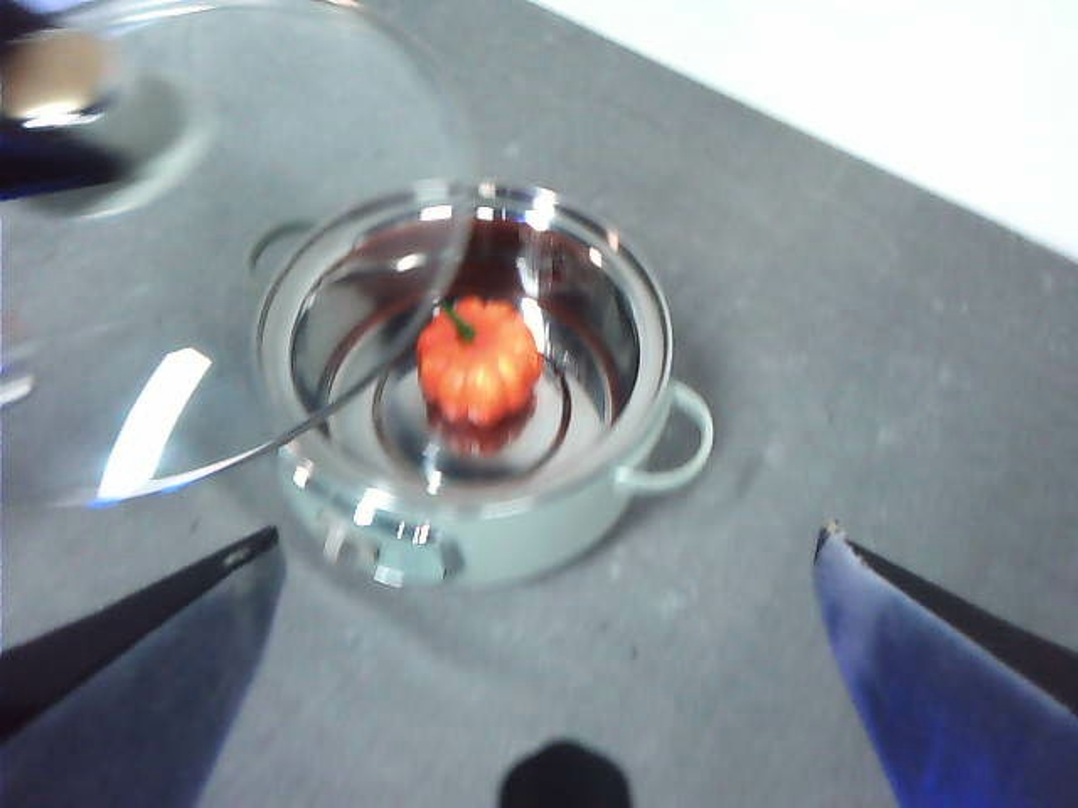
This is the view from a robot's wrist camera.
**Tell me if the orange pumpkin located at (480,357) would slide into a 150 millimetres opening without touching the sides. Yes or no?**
Yes.

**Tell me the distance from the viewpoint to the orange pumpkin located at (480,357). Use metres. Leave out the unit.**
0.453

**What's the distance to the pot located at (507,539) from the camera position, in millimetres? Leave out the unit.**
406

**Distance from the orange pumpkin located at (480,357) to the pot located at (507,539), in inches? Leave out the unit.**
4.4

